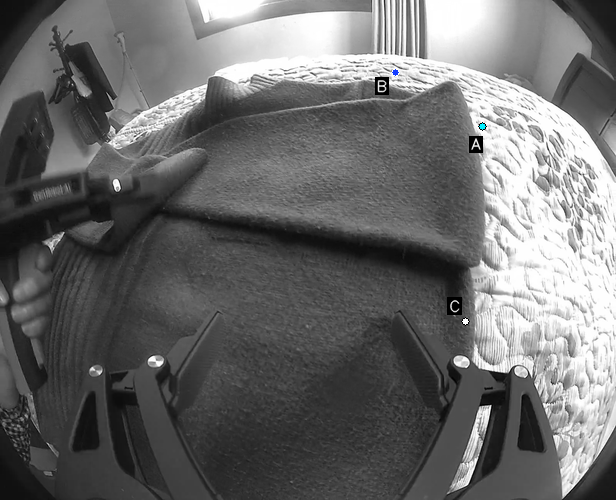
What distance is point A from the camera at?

around 6.8 in

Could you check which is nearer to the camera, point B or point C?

point C

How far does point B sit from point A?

around 5.4 in

